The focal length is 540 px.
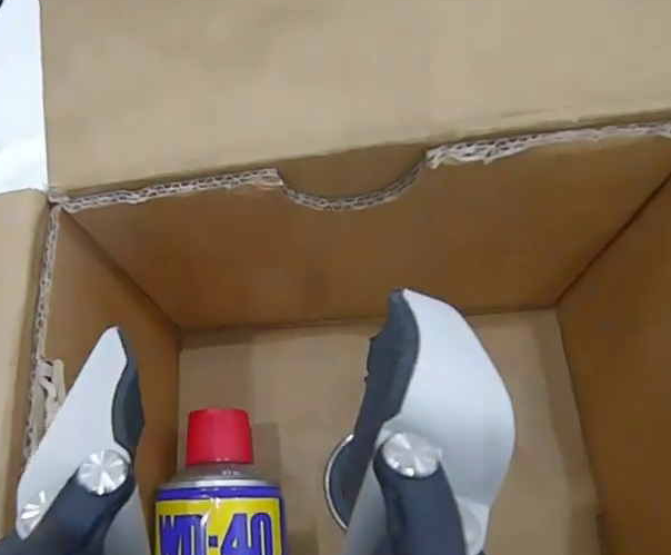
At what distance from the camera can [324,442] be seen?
0.295m

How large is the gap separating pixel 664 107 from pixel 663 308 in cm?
7.7

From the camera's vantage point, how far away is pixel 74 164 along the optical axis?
0.609 feet

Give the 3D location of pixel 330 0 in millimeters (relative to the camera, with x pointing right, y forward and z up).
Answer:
(-3, 194, 95)

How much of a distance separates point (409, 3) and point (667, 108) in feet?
0.289

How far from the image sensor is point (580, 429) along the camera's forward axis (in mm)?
295

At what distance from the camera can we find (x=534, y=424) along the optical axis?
0.978 feet

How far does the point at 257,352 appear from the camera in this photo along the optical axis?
0.316 meters

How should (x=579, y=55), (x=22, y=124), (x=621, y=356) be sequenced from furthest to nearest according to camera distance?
(x=22, y=124) → (x=621, y=356) → (x=579, y=55)

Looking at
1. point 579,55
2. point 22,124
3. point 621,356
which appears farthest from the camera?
point 22,124

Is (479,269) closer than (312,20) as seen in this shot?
No

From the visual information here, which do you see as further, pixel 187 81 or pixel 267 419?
pixel 267 419

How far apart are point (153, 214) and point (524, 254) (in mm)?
167

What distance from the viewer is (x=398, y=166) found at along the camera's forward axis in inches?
7.72

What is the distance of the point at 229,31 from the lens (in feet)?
0.633

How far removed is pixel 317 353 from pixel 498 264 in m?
0.112

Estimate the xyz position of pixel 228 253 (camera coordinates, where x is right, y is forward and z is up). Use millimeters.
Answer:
(-48, 230, 10)

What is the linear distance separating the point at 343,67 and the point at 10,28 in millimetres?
1562

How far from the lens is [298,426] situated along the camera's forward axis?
29.8 centimetres

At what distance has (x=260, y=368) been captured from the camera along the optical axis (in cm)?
31.2

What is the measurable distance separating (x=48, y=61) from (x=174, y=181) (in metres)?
0.070

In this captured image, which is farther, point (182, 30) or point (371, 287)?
point (371, 287)

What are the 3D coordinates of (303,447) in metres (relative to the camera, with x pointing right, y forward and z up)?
(-0.019, 0.293, -0.096)
